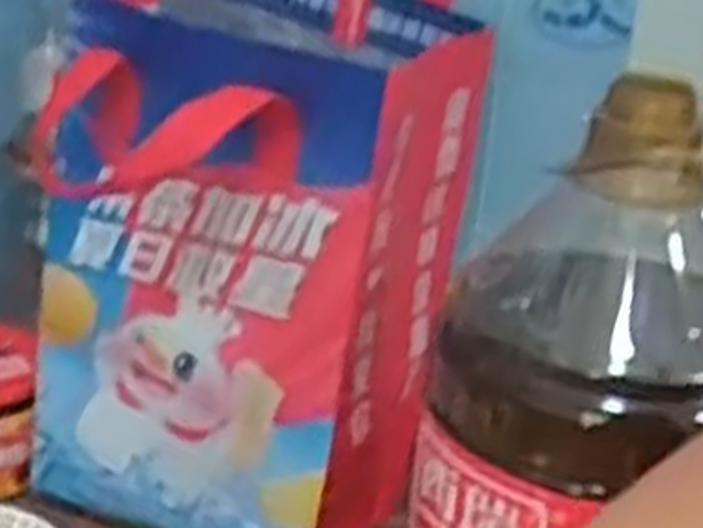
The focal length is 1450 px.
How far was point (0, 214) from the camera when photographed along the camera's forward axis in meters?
0.84

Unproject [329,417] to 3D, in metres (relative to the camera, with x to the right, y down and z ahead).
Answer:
(-0.011, 0.074, 0.702)

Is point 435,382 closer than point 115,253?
Yes

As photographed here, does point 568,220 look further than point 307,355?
No

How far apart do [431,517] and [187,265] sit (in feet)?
0.63

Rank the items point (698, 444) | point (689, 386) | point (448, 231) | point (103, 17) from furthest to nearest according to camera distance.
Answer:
point (448, 231), point (103, 17), point (689, 386), point (698, 444)

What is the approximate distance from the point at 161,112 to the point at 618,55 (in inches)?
9.11

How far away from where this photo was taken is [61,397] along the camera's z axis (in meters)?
0.77

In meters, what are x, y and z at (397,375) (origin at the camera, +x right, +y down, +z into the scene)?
(0.024, 0.058, 0.759)

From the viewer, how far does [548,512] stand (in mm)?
545

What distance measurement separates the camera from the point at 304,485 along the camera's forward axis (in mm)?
722

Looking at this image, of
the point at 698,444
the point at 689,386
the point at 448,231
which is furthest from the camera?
the point at 448,231

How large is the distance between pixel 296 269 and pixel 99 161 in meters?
0.11

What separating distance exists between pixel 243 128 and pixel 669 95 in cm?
20.1

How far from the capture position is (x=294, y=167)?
652 millimetres

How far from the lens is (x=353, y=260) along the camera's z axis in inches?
26.48

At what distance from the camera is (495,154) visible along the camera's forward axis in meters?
0.82

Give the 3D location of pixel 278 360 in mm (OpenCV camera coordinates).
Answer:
(-36, 47, 707)

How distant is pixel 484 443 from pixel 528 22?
0.844 ft

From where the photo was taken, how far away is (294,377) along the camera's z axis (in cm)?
70.5

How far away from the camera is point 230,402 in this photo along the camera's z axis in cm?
72.7

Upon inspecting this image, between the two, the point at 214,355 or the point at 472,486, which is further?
the point at 214,355

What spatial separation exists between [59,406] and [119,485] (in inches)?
2.06
